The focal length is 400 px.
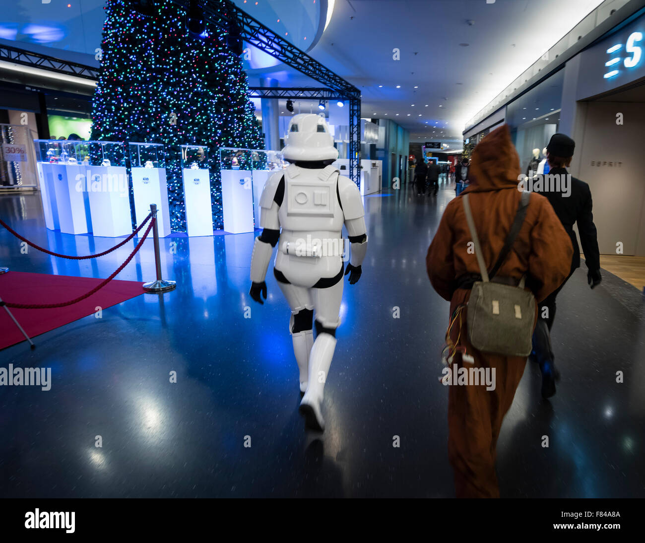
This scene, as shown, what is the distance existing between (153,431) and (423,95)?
1924 cm

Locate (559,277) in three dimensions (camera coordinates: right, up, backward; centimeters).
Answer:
(92, -2, -157)

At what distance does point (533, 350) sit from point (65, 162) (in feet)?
31.7

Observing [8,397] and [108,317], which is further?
[108,317]

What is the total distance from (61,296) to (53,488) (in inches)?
134

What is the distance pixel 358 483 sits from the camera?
1.98m

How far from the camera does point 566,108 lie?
7477 mm

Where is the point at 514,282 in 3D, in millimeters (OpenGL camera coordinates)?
(775, -45, -1631)

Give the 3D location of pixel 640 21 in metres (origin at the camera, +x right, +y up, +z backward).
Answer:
(4.20, 3.30, -5.32)

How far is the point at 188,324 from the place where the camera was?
401 centimetres

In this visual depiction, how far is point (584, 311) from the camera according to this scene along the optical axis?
173 inches

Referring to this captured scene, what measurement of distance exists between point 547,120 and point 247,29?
27.6 ft

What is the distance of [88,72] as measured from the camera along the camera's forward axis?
18453 millimetres

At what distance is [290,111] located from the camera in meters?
19.3

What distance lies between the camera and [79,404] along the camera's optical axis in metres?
2.68

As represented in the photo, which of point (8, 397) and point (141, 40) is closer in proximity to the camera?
point (8, 397)

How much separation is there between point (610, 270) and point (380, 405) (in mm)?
5518

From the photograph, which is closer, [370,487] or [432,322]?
[370,487]

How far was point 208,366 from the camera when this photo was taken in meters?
3.18

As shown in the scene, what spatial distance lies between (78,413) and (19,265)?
199 inches

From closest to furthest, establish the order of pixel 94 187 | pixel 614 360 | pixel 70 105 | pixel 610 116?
pixel 614 360
pixel 610 116
pixel 94 187
pixel 70 105

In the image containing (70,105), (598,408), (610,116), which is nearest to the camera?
(598,408)

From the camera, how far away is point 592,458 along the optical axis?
2.13 m
